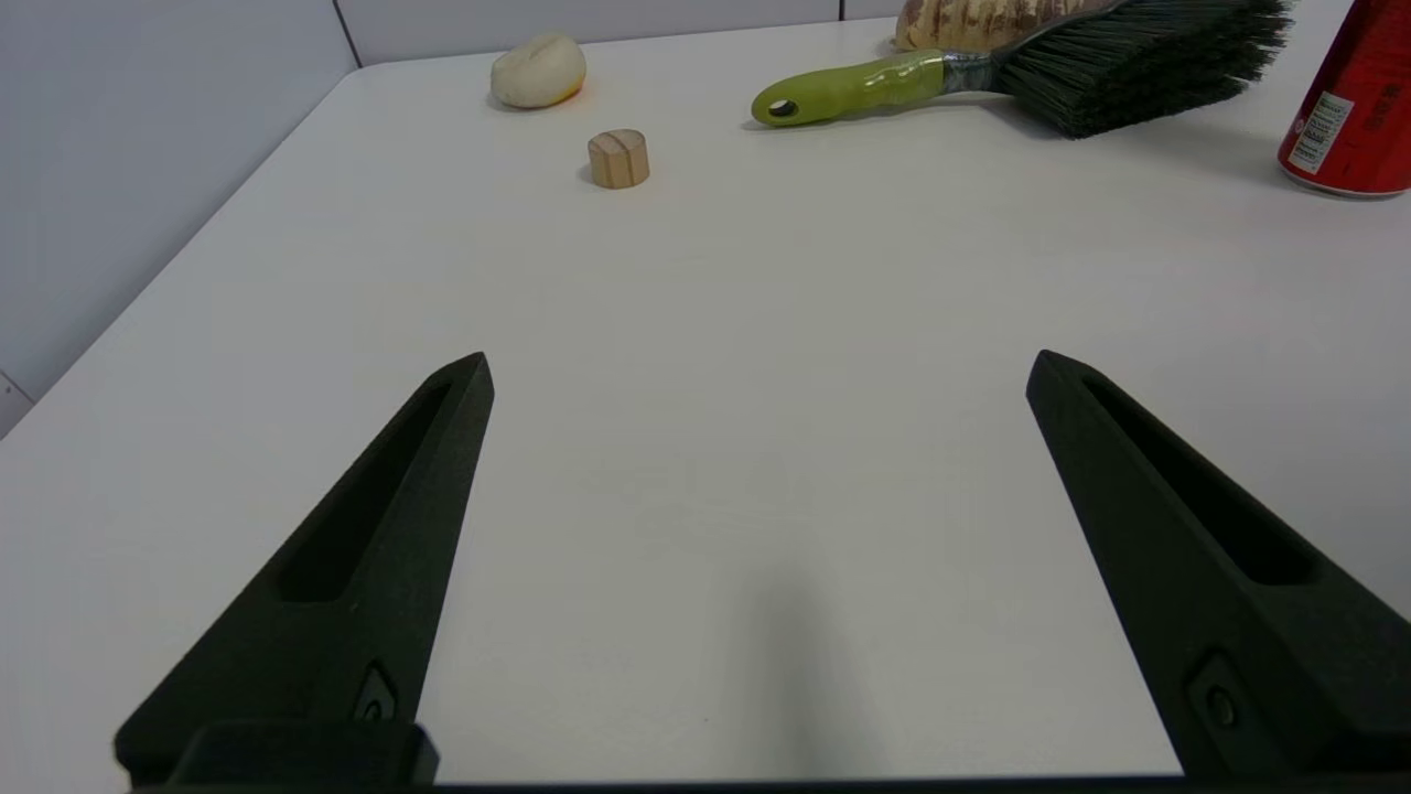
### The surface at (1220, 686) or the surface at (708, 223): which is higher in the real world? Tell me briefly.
Of the surface at (1220, 686) and the surface at (708, 223), the surface at (1220, 686) is higher.

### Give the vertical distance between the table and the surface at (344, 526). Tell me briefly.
Relative to the table, the height of the surface at (344, 526) is 11.6 cm.

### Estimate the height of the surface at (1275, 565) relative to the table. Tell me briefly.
Measured up from the table, the surface at (1275, 565) is at 10.9 cm.

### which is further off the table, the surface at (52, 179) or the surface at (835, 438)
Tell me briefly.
Of the surface at (52, 179) and the surface at (835, 438), the surface at (52, 179) is higher.

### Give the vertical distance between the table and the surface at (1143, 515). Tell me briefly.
The surface at (1143, 515) is 10.6 cm above the table.

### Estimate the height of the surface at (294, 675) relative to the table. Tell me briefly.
Measured up from the table, the surface at (294, 675) is at 12.0 cm.

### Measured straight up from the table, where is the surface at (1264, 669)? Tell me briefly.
Measured up from the table, the surface at (1264, 669) is at 11.0 cm.

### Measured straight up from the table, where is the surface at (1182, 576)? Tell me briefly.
Measured up from the table, the surface at (1182, 576) is at 10.6 cm.

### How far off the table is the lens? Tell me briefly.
The lens's height over the table is 18.0 cm.

